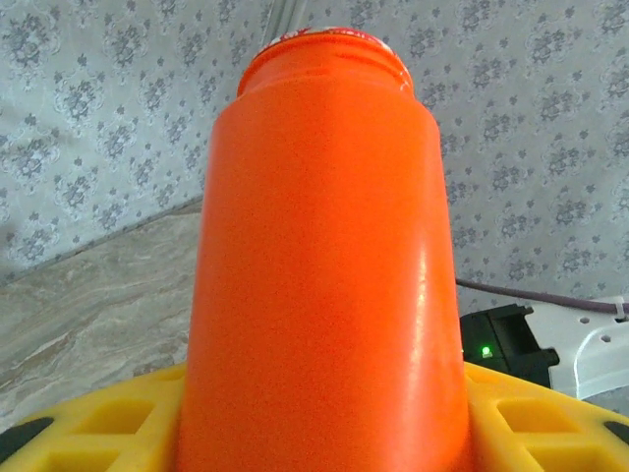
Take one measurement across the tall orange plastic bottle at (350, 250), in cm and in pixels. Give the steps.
Real size ≈ 4.5 cm
Opposite edges: (200, 250), (451, 250)
Size in pixels = 451 − 200 = 251 px
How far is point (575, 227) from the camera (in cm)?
63.5
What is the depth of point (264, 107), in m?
0.068
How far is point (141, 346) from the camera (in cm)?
48.3
